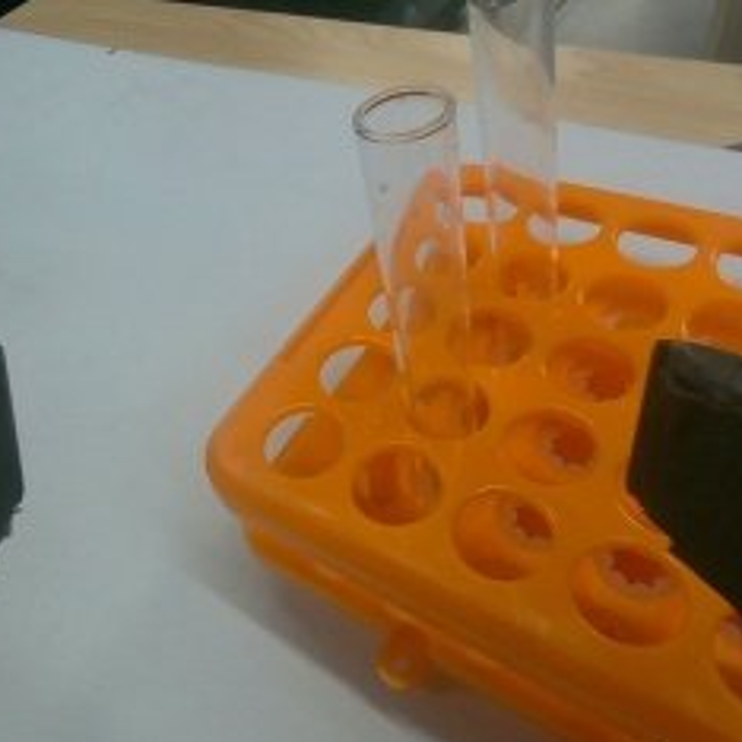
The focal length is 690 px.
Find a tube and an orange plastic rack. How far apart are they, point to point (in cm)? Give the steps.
Tube: pixel (407, 115), depth ≈ 10.9 cm
Orange plastic rack: pixel (483, 540), depth ≈ 13.1 cm
Offset across the image ≈ 7.5 cm
Depth offset = 13.1 − 10.9 = 2.2 cm
Straight-line distance = √(offset across the image² + depth offset²) = √(7.5² + 2.2²) = 7.8 cm
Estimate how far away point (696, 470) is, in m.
0.08
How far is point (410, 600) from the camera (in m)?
0.13
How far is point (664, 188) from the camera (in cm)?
25.0
